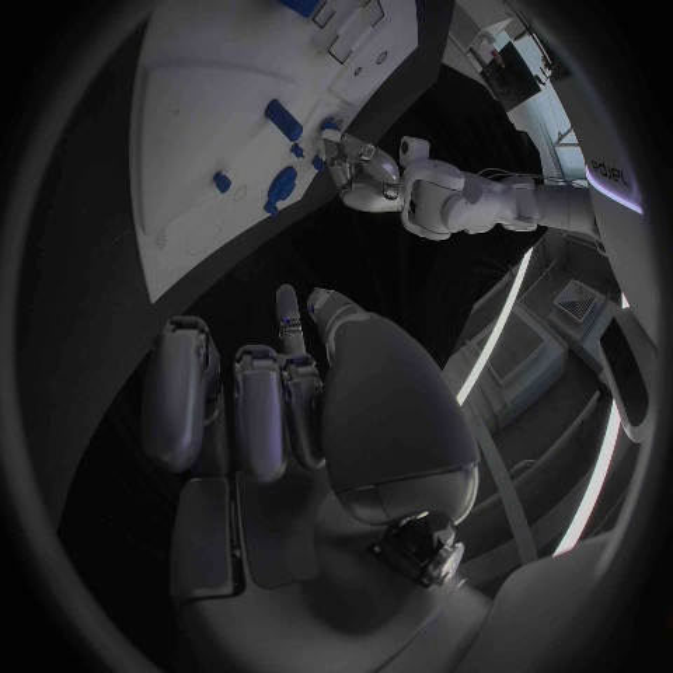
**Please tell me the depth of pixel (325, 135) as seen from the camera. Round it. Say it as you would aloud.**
twenty-three centimetres

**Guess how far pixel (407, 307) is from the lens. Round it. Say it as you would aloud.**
ninety-one centimetres

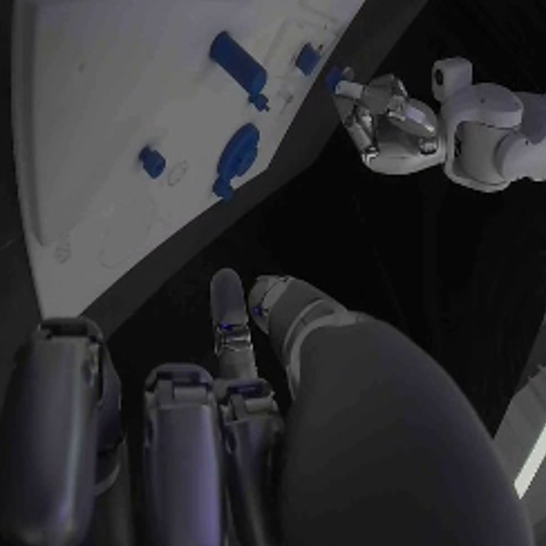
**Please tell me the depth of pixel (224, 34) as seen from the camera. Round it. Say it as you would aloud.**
seventeen centimetres

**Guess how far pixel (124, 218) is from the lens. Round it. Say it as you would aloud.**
twenty-three centimetres

